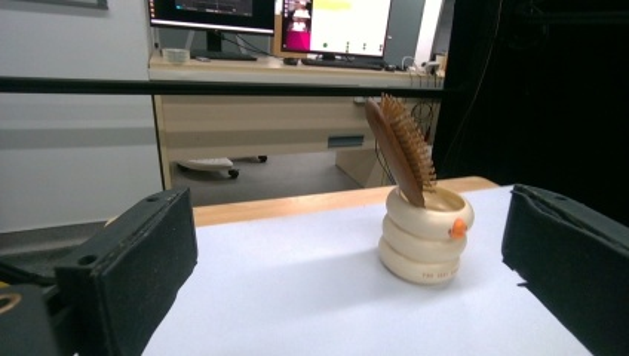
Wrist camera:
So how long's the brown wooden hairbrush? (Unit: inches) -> Around 4.3 inches.
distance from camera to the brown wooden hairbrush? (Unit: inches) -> Around 12.7 inches.
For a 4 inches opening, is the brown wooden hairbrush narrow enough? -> Yes.
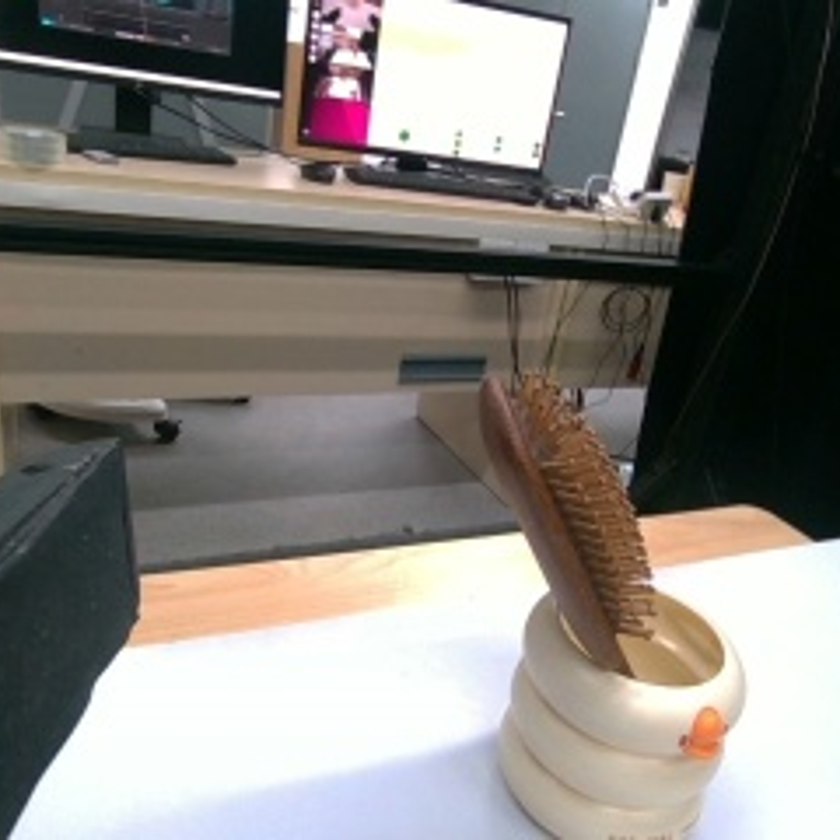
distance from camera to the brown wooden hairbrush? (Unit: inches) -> Around 11.2 inches.
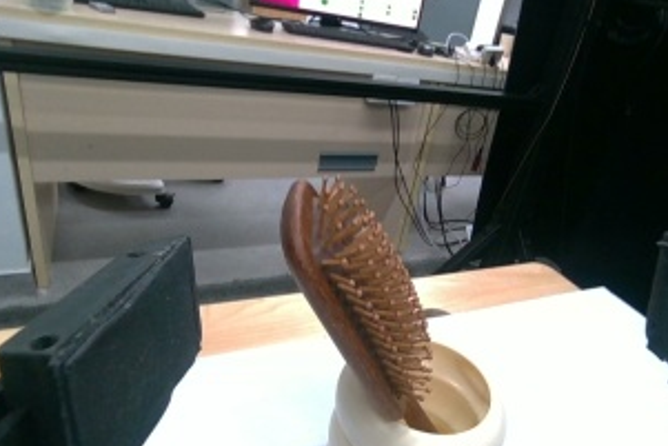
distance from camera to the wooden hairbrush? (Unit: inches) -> Around 8.2 inches.
